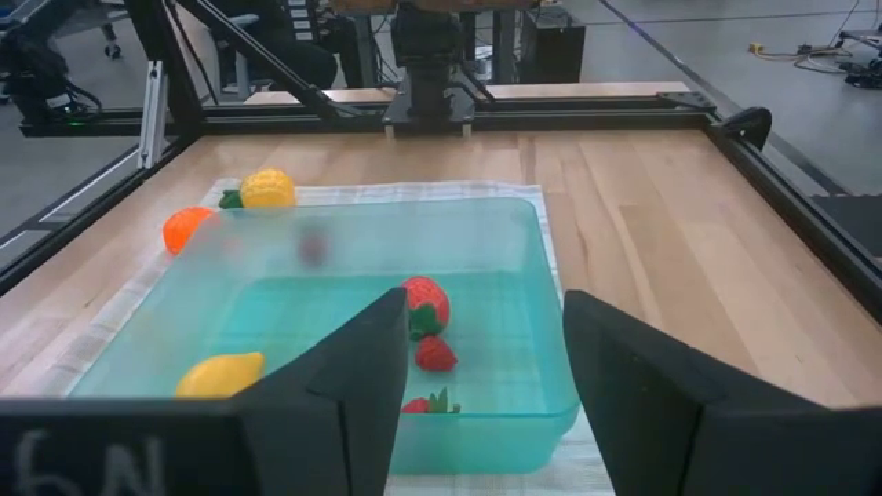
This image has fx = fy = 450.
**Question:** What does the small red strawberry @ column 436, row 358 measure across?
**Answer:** 2.3 cm

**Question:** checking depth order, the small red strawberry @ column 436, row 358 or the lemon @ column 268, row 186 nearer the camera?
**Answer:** the small red strawberry

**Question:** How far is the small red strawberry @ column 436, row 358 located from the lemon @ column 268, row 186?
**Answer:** 26.0 cm

